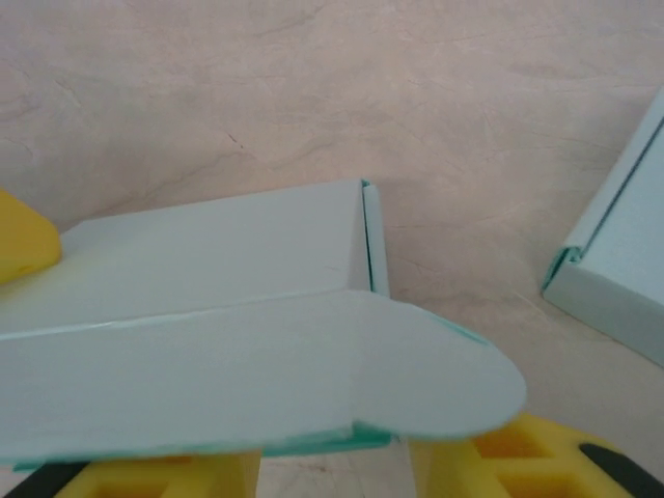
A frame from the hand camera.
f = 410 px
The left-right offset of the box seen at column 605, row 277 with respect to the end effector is 95mm right.
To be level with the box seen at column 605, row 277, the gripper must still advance 55mm.
